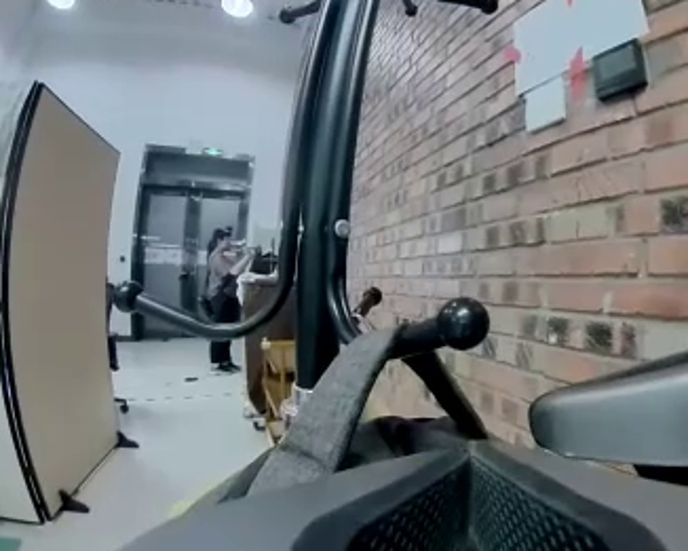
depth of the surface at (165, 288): 455.6 cm
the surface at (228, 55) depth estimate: 450.4 cm
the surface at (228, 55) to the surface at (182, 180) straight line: 194.5 cm
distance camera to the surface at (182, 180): 459.1 cm
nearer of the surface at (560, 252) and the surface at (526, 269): The surface at (560, 252)
